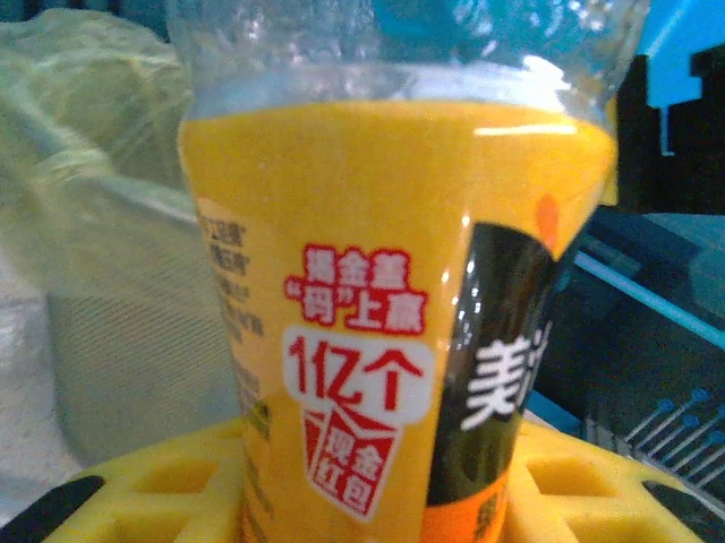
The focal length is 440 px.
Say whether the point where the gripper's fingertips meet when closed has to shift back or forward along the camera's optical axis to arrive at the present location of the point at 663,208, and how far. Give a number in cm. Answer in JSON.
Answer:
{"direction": "forward", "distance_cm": 8.7}

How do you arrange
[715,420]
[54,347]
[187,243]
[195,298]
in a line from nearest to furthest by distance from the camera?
[187,243] → [195,298] → [54,347] → [715,420]

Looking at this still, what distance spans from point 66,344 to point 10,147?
141 millimetres

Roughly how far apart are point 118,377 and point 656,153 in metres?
0.309

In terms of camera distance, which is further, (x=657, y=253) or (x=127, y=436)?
(x=657, y=253)

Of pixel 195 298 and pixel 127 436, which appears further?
pixel 127 436

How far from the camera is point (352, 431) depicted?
0.047 metres

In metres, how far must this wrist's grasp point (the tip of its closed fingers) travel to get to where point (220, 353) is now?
0.183

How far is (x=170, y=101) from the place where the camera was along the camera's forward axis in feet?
1.198

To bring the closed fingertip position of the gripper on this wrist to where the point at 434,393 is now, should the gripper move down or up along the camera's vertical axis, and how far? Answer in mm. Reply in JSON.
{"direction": "up", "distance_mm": 22}

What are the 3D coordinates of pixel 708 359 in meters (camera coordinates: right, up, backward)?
(0.449, -0.115, -0.565)

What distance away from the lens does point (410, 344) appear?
0.146 ft

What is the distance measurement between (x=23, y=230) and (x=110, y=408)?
0.139 metres

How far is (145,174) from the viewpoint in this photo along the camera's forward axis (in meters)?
0.386

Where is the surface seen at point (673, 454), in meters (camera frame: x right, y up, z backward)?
(0.448, -0.264, -0.628)

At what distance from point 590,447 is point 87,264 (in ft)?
0.704

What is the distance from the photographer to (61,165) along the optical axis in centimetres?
18.2

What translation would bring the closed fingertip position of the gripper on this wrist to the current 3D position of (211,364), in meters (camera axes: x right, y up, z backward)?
(-0.091, -0.022, -0.168)

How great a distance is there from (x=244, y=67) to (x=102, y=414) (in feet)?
1.063

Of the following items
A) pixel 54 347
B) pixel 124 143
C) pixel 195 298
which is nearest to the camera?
pixel 195 298

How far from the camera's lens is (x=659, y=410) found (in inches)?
24.21

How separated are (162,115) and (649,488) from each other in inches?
15.86

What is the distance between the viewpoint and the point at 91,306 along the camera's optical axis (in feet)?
0.802

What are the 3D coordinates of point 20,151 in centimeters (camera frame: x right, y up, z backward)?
(-14.8, 5.2, -19.0)

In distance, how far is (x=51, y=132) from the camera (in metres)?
0.188

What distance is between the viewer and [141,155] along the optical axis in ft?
1.223

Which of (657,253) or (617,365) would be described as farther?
(617,365)
